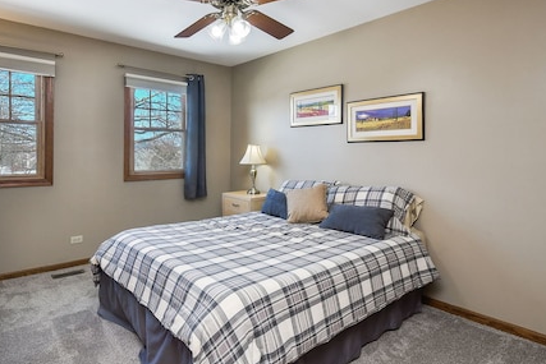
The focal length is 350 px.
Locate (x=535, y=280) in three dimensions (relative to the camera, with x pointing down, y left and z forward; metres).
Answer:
(0.68, -1.85, 2.77)

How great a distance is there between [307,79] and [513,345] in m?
2.99

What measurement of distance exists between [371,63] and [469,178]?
140 centimetres

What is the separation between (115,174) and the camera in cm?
397

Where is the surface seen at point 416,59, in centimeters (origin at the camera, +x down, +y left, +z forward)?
(-112, -127, 322)

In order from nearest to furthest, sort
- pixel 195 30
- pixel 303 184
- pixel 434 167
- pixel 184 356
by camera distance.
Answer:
pixel 184 356 → pixel 195 30 → pixel 434 167 → pixel 303 184

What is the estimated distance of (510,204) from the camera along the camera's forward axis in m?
2.82

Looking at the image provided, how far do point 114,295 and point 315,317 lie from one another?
153cm

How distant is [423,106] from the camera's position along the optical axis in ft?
10.5

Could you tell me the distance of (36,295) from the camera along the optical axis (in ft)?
9.72

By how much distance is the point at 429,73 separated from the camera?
3.16m

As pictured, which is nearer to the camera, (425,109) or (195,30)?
(195,30)

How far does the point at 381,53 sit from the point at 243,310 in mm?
2801

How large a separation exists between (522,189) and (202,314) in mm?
2466

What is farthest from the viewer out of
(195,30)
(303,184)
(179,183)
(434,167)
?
(179,183)

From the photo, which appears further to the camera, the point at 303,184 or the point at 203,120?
the point at 203,120

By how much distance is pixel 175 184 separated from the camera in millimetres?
4572

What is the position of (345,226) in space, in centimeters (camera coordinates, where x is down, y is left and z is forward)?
(37, -60, 309)

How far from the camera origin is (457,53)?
9.79 ft

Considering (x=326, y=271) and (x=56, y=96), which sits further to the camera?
(x=56, y=96)

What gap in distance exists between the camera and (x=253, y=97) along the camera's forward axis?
4.76 m

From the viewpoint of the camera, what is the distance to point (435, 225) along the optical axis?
3220mm

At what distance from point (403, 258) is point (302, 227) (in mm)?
835
